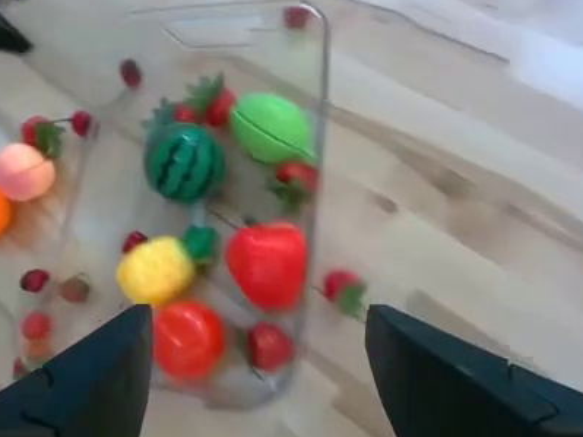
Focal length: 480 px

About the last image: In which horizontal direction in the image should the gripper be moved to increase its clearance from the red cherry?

Right

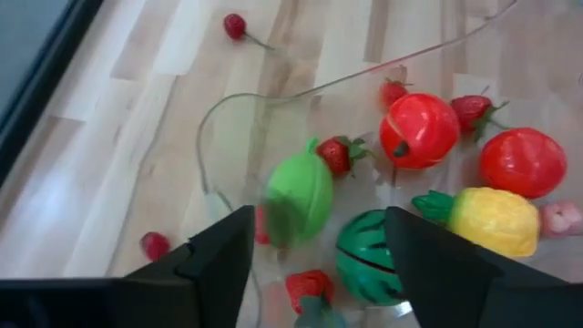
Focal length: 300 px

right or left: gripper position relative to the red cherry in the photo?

Right

